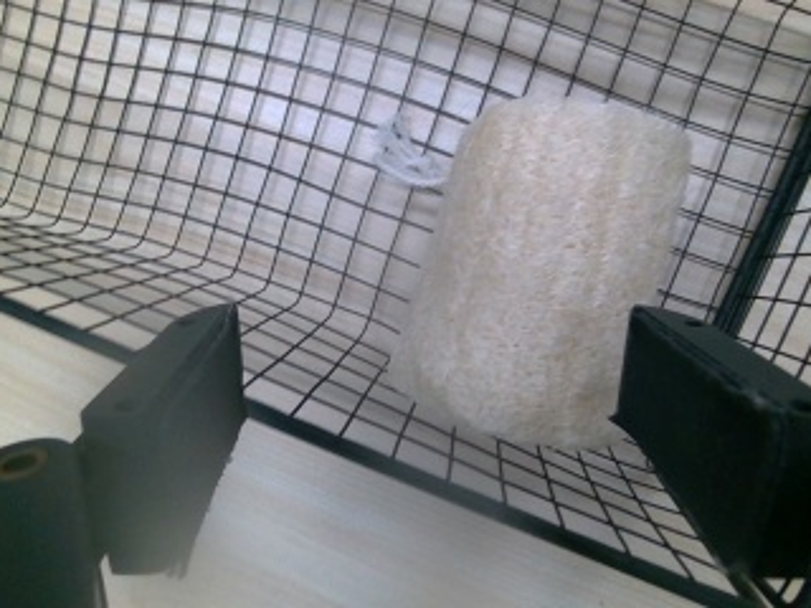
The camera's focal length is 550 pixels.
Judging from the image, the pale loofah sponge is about eight centimetres long.
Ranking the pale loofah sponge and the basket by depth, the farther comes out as the basket.
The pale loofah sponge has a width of five centimetres.
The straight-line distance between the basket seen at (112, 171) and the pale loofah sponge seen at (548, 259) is seventeen centimetres.
